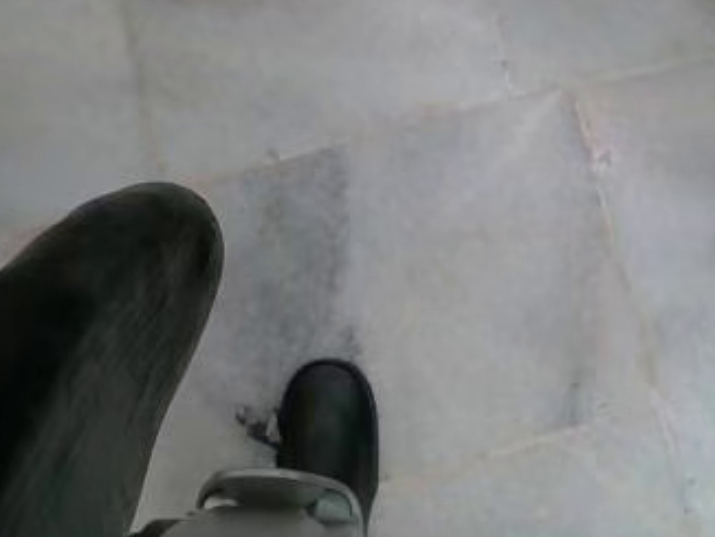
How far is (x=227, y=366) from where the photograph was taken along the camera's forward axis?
2.163ft

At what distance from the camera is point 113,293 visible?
8.0 cm

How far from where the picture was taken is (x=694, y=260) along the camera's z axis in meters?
0.645

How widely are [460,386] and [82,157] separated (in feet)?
1.070

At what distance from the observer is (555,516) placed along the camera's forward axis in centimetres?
65.1

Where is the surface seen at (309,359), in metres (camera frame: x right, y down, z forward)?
(-0.034, 0.066, 0.658)

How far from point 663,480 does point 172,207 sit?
620mm

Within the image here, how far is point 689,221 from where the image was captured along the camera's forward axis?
645mm

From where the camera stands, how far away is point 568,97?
651 mm

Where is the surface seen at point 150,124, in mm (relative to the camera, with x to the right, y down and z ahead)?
(-153, -107, 668)

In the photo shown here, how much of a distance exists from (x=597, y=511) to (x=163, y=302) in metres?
0.616

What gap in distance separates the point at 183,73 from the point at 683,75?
0.375 m

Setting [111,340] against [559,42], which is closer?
[111,340]

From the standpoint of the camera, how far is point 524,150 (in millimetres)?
652

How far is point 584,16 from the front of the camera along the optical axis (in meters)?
0.651

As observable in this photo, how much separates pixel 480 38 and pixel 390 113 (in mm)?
89

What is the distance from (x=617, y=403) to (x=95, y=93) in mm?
449

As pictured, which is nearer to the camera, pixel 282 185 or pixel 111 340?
pixel 111 340

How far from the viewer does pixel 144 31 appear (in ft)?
2.197

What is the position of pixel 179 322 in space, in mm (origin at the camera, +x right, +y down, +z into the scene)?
(-18, 5, 94)
